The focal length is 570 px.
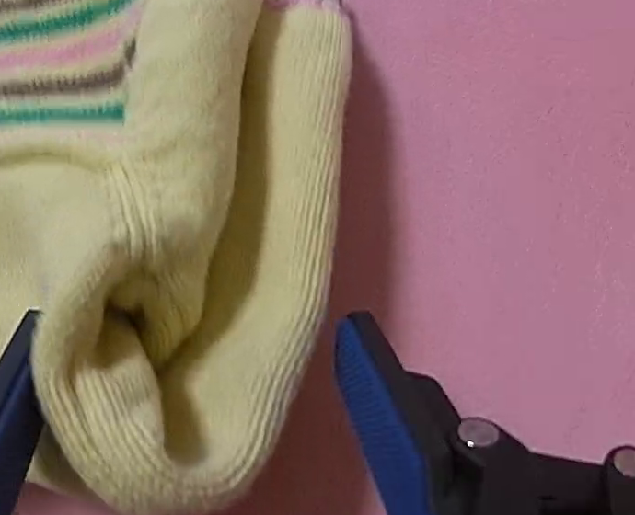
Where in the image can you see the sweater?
(123, 204)

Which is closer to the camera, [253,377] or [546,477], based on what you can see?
[546,477]

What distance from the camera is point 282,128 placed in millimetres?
142

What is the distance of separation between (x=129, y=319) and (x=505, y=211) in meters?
0.110

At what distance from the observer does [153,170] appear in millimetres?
122

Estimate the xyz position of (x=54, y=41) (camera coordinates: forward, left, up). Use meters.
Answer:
(0.161, 0.085, 0.071)

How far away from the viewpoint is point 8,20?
171 mm

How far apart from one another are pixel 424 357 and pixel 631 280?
0.213 ft

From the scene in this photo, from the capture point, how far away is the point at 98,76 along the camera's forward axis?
14.7cm

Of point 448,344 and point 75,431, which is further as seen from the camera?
point 448,344

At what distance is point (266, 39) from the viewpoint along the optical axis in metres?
0.150

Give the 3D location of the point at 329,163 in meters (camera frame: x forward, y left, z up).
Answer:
(0.141, -0.003, 0.024)

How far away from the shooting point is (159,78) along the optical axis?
0.427 ft

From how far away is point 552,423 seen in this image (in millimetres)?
141

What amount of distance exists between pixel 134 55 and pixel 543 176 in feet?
0.411

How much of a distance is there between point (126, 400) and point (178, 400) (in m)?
0.018

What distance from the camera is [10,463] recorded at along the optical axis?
0.077 metres

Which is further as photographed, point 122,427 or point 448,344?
point 448,344
